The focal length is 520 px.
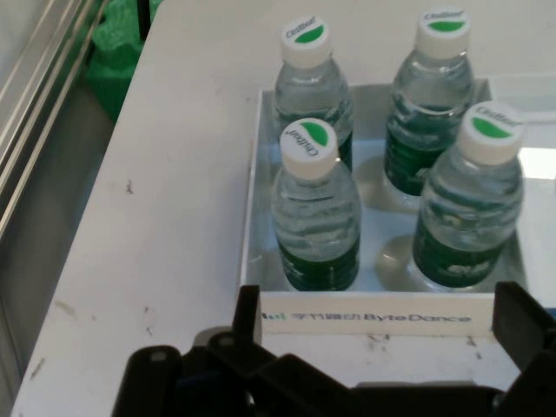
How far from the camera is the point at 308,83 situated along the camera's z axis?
1.161 ft

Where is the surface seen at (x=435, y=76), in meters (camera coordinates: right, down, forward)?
(0.101, -0.085, 0.340)

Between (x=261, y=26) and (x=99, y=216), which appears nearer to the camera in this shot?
(x=99, y=216)

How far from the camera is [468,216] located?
12.43 inches

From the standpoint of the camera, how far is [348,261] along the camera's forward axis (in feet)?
1.21

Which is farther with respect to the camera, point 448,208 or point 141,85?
point 141,85

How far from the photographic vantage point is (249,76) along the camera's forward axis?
588 mm

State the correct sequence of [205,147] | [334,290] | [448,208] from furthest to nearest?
[205,147]
[334,290]
[448,208]

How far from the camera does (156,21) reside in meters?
0.66

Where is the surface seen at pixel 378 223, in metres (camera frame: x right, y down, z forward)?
(0.089, 0.014, 0.467)

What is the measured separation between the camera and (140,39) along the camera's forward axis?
725mm

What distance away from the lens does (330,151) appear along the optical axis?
28.4 centimetres

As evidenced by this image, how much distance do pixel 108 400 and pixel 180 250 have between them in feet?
0.45

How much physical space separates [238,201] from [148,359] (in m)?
0.39

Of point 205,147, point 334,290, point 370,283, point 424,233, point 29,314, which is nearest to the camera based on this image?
point 424,233

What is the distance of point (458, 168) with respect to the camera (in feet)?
0.98

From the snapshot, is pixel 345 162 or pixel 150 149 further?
pixel 150 149

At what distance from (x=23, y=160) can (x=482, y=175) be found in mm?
535

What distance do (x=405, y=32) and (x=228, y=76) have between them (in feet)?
0.67

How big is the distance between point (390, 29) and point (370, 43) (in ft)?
0.10

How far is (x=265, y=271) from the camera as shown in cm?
45.4

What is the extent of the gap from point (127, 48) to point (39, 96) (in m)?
0.14

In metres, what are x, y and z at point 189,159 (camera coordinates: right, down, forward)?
(-0.091, -0.050, 0.538)
